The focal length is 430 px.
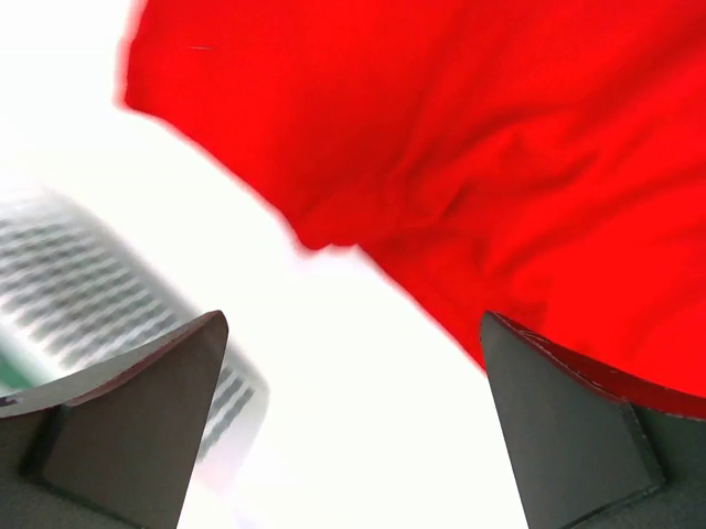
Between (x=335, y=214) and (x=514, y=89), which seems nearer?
(x=514, y=89)

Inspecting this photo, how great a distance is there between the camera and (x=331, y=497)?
34.2 cm

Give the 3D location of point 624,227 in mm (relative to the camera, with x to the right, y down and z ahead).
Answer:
(112, -18, 178)

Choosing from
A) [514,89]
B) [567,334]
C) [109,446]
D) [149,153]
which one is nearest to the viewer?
[109,446]

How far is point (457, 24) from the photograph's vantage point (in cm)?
17.5

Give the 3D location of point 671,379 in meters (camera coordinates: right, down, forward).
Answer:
(0.145, 0.050, 0.197)

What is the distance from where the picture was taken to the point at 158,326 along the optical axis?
27.8 centimetres

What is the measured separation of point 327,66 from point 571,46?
0.103 meters

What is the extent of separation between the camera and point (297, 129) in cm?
21.9

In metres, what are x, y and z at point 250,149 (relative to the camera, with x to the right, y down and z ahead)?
(-0.057, -0.066, 0.235)

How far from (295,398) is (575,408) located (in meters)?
0.248

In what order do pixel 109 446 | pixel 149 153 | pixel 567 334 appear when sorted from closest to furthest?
pixel 109 446, pixel 567 334, pixel 149 153

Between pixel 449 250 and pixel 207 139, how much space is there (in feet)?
0.483

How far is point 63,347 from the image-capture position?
22.0 centimetres

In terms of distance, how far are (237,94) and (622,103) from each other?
0.175 metres

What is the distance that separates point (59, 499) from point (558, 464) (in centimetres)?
9.5

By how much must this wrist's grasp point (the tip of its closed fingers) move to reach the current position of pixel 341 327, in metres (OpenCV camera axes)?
(-0.007, 0.017, 0.116)

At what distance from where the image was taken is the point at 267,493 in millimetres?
374

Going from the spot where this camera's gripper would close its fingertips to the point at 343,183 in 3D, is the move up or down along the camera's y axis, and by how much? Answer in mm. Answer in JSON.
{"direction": "up", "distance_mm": 62}

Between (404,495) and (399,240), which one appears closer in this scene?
(399,240)

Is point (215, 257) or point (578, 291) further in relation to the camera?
point (215, 257)

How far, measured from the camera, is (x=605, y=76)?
0.160 meters

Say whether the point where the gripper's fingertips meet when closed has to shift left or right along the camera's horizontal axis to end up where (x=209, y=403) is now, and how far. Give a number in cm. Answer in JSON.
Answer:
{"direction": "left", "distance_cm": 4.4}

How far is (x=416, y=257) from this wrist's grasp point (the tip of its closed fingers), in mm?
86

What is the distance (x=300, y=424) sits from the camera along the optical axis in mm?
319

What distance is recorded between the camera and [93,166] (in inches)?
11.42

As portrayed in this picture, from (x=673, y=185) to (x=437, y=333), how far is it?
12.7 cm
